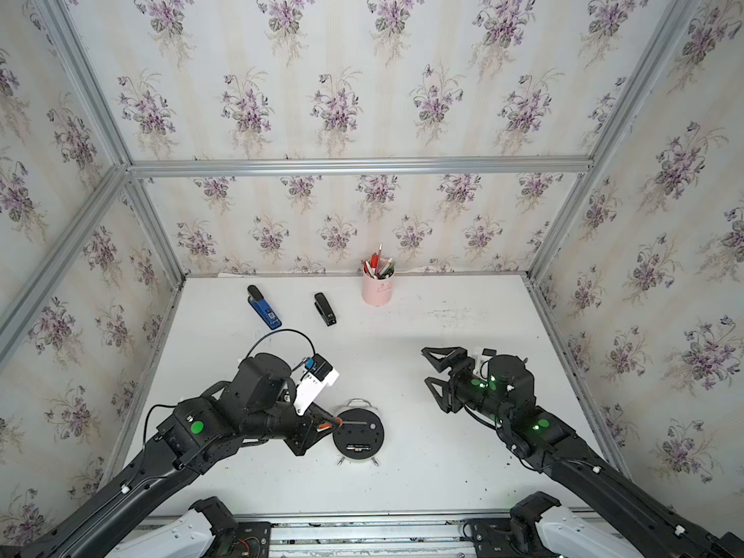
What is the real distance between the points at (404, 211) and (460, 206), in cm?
16.5
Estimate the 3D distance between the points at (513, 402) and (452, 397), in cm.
13.3
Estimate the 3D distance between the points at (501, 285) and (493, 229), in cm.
18.8
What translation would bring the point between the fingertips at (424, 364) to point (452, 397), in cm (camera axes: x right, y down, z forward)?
3.5, 5.0, -8.1
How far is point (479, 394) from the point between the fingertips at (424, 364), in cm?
14.7
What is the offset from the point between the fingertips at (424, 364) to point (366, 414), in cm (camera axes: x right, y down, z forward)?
-11.7, 13.2, 9.7
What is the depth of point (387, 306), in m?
1.156
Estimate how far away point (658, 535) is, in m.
0.435
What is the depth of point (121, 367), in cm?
96.7
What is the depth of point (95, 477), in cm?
85.2
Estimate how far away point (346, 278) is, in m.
1.235
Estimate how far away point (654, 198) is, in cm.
81.8
